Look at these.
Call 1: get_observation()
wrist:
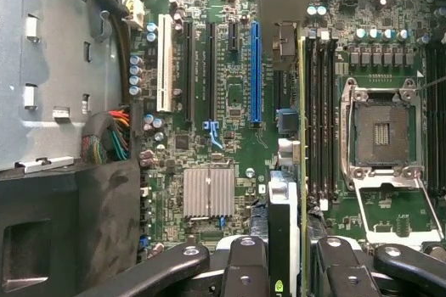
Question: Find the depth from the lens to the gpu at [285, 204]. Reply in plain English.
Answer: The depth is 4.8 inches.

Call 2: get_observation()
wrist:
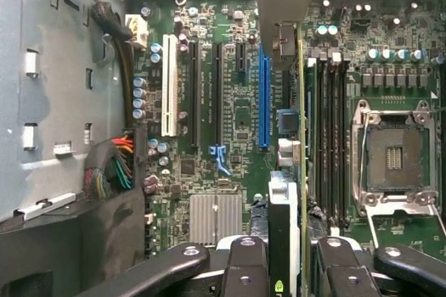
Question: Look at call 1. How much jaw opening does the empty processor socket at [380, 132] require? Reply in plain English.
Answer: 1.9 inches or so.

